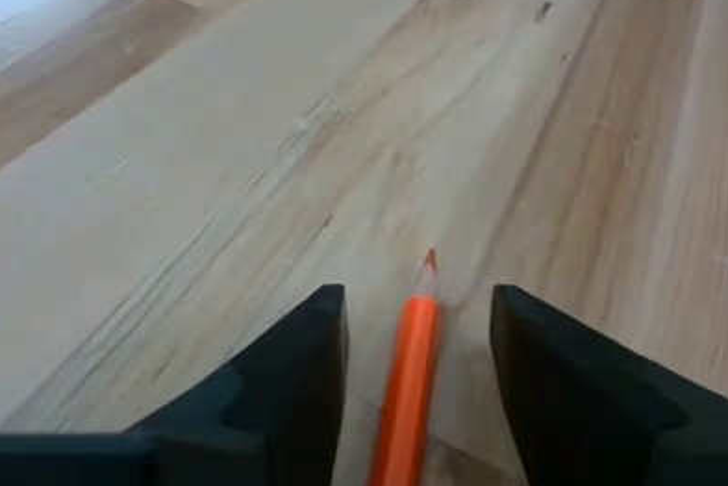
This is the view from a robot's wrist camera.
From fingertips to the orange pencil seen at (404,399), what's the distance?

1.6 centimeters

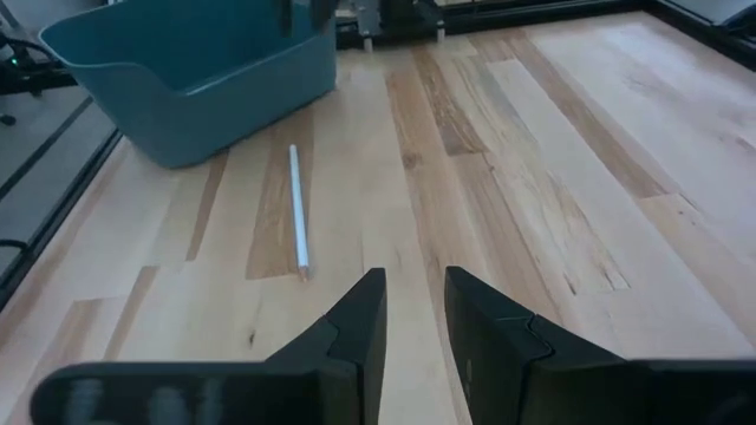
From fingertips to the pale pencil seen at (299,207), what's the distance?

24.1 centimeters

